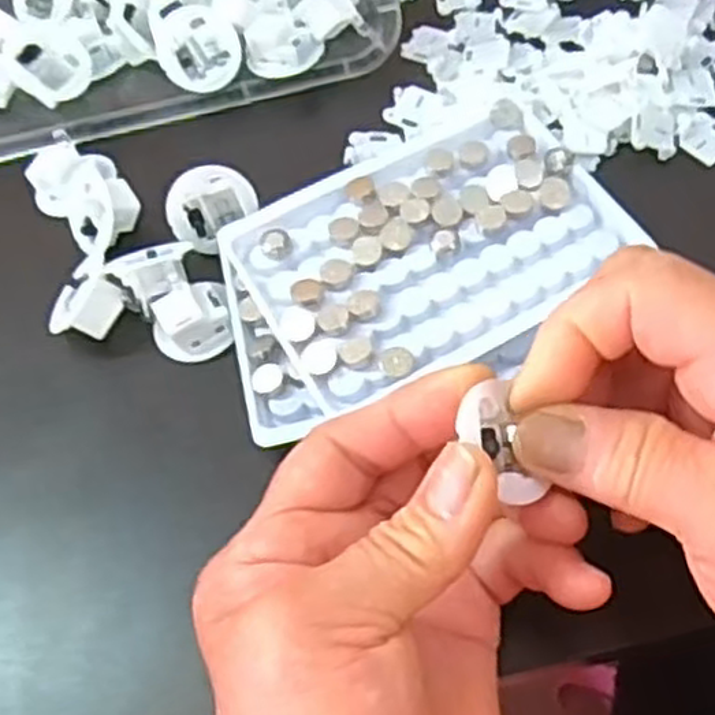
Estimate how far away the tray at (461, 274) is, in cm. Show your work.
Opposite edges: (249, 426), (654, 241)
True size ≈ 16.2 cm
Apparent size = √((654 − 249)² + (426 − 241)²) = 445 px
Focal length ≈ 930 px
Depth = focal length × true size ÷ apparent size = 930 × 16.2 ÷ 445 = 33.9 cm
